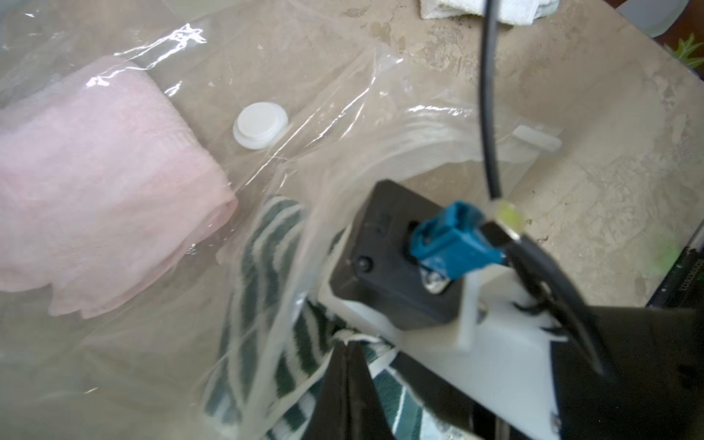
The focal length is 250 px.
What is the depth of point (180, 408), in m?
0.205
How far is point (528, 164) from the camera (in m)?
0.276
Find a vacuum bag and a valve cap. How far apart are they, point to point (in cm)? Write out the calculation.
Vacuum bag: pixel (343, 88), depth: about 28.5 cm
Valve cap: pixel (259, 125), depth: about 26.8 cm
Gap across the image: about 10.2 cm
Depth gap = 28.5 - 26.8 = 1.7 cm
Total distance = sqrt(gap across the image^2 + depth gap^2) = sqrt(10.2^2 + 1.7^2) = 10.3 cm
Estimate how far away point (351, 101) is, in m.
0.281
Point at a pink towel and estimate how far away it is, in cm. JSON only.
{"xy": [107, 182], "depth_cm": 23.1}
